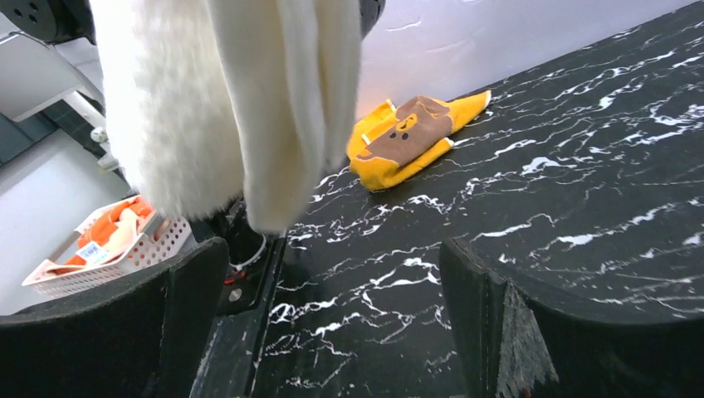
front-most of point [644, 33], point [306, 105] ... point [306, 105]
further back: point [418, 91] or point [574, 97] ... point [418, 91]
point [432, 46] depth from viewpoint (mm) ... 624
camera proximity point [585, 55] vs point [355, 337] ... point [355, 337]
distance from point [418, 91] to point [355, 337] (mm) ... 481
